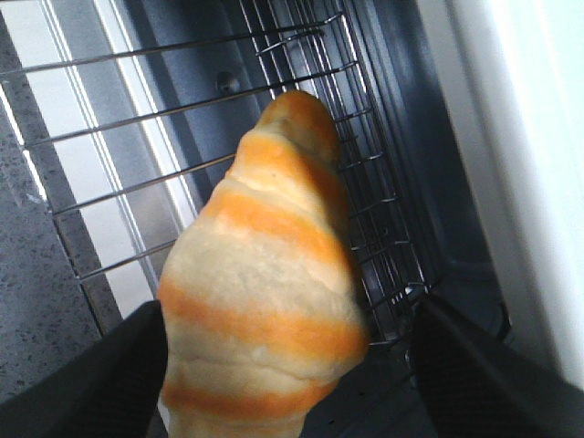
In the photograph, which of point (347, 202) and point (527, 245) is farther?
point (347, 202)

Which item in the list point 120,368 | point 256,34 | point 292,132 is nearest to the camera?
point 120,368

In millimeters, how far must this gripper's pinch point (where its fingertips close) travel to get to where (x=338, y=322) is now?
36

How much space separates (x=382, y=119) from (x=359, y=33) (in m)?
0.058

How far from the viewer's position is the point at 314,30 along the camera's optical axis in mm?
286

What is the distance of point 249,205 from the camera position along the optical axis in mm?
155

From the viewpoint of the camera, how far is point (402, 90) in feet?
0.971

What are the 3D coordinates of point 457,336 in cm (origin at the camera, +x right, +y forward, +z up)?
(3.3, 9.1, -2.6)

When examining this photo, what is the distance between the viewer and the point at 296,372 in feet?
0.476

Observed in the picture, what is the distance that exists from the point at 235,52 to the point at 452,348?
21.1 centimetres

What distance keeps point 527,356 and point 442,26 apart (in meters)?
0.073

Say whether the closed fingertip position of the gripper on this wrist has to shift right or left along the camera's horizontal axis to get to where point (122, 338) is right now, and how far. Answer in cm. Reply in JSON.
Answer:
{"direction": "left", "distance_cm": 3.6}

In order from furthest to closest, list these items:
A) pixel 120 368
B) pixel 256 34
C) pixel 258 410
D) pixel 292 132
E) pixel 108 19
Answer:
pixel 256 34 > pixel 108 19 > pixel 292 132 > pixel 258 410 > pixel 120 368

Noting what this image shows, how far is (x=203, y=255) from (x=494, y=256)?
3.53 inches

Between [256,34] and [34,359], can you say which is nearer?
[34,359]

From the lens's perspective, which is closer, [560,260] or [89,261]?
[560,260]

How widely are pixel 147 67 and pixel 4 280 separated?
11.5 centimetres

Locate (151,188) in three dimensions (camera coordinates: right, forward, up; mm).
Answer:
(-66, 205, 10)

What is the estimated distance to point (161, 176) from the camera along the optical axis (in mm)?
208

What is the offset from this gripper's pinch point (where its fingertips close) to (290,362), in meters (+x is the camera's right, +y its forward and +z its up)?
(-0.002, 0.026, -0.017)

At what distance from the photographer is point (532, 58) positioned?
8.3cm

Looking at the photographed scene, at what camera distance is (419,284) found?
31.8 centimetres

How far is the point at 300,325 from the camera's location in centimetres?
14.3

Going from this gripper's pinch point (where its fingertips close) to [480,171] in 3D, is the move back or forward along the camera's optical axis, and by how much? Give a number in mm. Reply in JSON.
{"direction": "back", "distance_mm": 26}

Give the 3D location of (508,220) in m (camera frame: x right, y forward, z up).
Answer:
(0.042, 0.089, -0.002)

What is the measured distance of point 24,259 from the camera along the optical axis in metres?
0.204

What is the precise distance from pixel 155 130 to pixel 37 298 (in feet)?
0.307
